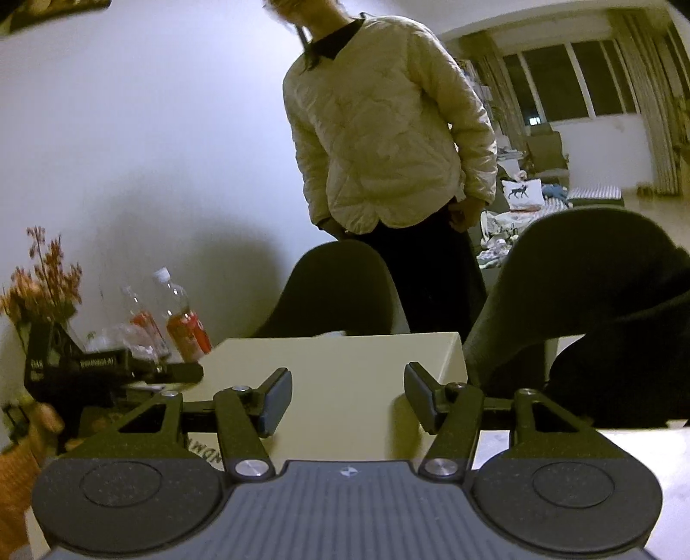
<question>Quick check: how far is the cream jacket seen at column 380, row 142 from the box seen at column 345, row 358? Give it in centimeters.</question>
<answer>55.0</answer>
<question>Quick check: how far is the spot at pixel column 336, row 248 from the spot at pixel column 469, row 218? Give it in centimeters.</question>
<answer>32.5</answer>
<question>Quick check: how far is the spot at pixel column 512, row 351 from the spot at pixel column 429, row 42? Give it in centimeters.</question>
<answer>66.8</answer>
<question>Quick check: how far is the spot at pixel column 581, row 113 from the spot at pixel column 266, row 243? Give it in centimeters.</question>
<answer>422.5</answer>
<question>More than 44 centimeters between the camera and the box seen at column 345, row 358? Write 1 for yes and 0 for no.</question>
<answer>0</answer>
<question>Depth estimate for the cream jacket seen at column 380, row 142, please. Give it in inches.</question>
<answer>24.3</answer>
